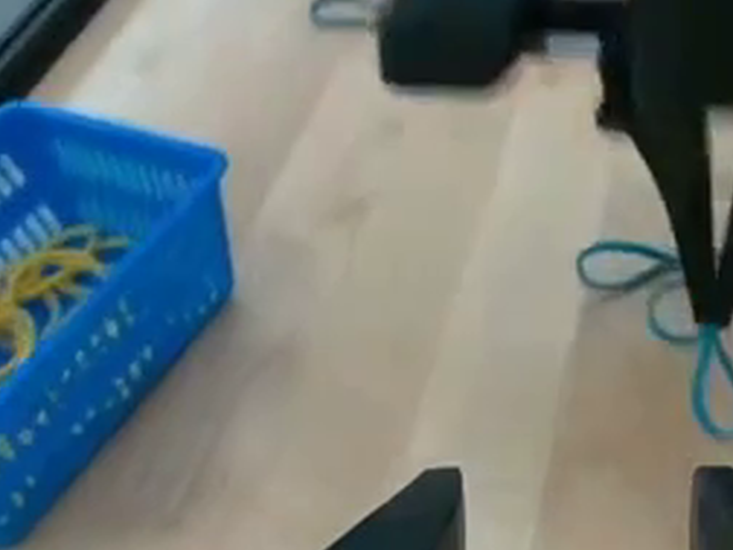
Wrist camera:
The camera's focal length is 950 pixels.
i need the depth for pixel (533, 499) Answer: I'd say 27.5 cm.
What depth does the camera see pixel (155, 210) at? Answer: Close to 37.0 cm.
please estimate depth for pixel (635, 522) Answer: Looks like 26.1 cm.
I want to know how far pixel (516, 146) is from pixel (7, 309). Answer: About 20.7 cm.
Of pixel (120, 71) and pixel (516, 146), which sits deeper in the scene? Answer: Pixel (120, 71) is the farther one.
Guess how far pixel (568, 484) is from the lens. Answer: Maybe 27.5 cm.
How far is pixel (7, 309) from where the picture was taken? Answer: Its depth is about 37.0 cm.
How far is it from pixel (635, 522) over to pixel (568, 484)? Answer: ~2.4 cm
